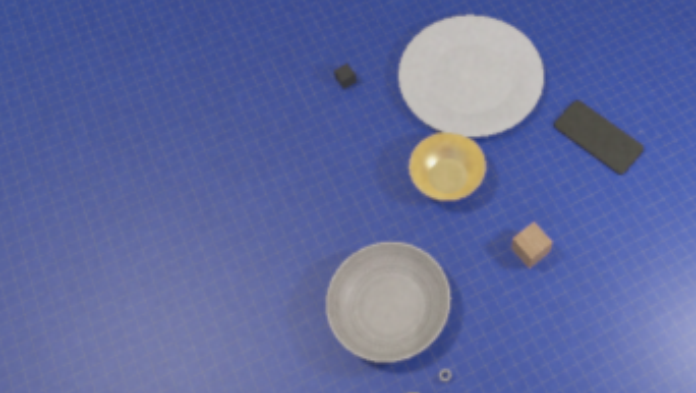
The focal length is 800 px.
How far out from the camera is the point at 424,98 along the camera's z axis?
53.35 inches

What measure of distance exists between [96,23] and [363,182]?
0.585 meters

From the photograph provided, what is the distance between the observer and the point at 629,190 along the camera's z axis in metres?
1.248

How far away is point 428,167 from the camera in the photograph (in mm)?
1303

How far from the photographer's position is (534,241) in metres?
1.188

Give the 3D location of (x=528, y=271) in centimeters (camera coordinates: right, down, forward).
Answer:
(27.9, 11.7, 121.4)

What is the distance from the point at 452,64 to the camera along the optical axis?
1386 mm

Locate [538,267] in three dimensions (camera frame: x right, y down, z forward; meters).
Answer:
(0.295, 0.111, 1.214)

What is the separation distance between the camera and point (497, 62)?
4.518 feet

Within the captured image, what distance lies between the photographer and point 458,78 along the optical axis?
1372mm

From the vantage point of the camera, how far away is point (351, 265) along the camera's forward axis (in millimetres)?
1226

